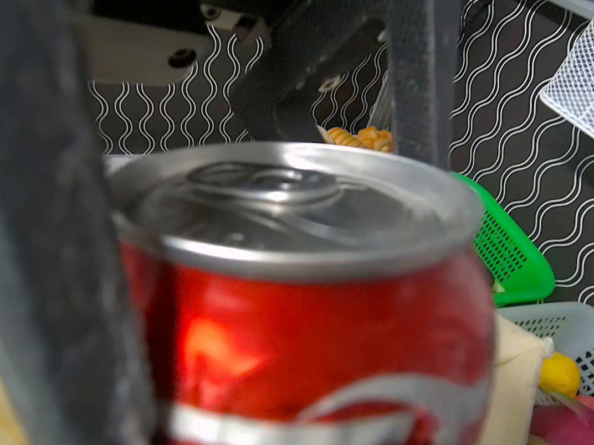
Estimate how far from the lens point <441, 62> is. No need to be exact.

8 centimetres.

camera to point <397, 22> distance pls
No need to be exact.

8 centimetres.

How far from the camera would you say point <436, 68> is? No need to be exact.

8 centimetres.

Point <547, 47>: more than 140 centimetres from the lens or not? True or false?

False.

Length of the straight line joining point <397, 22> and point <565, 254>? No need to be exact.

64 centimetres.

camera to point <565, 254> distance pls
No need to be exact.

59 centimetres.

